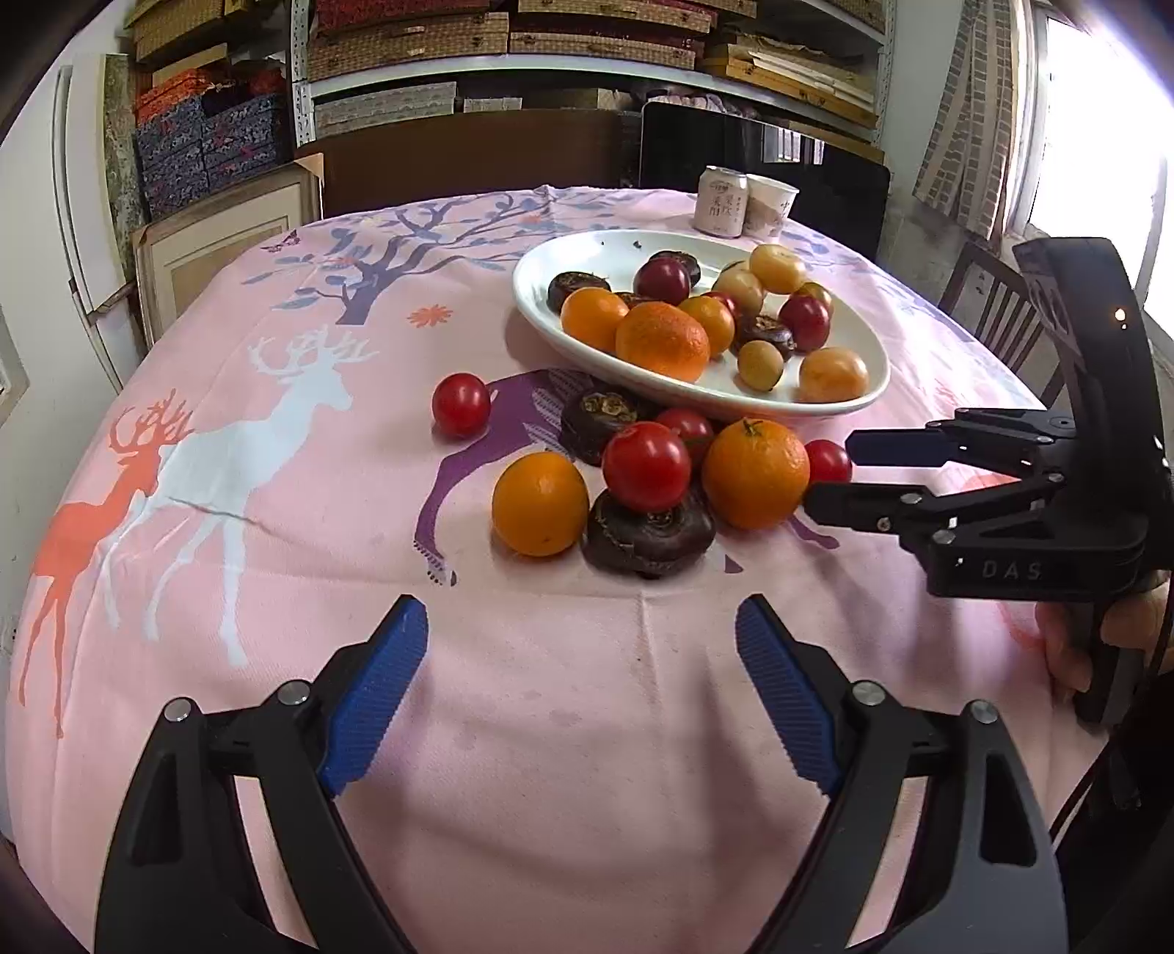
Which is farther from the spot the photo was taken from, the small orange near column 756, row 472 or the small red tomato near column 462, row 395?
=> the small red tomato
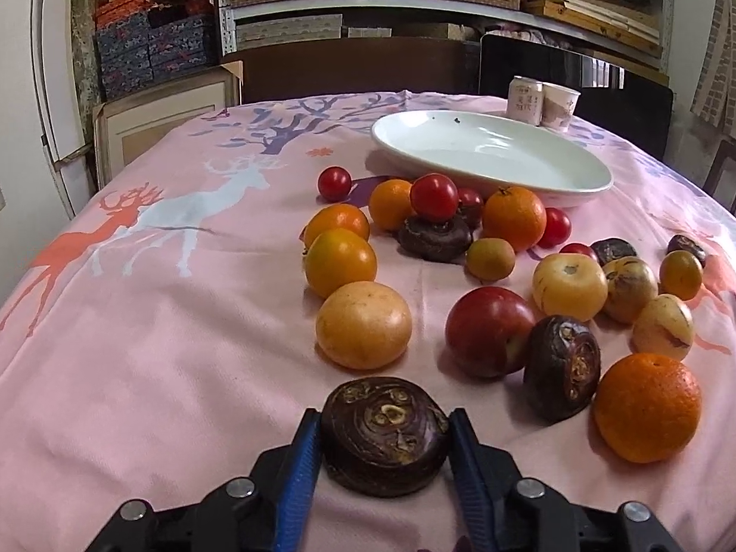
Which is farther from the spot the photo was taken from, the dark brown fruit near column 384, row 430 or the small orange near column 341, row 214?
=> the small orange
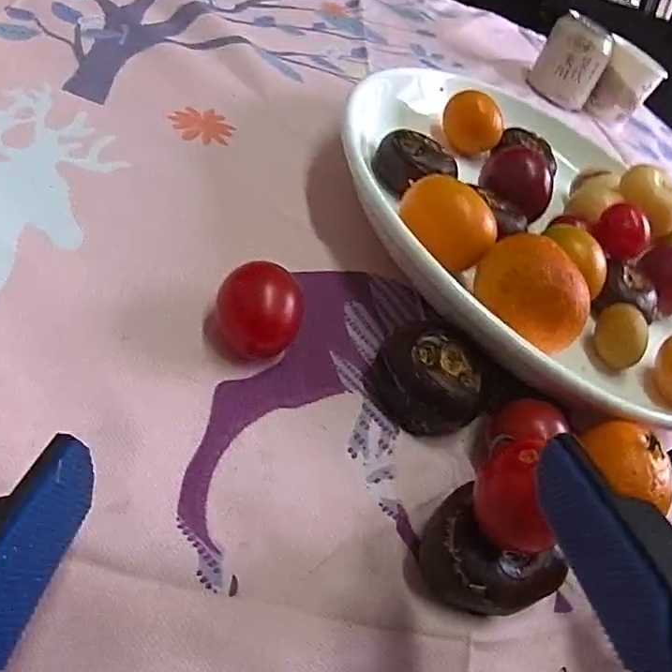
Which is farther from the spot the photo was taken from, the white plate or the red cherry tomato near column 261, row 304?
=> the white plate
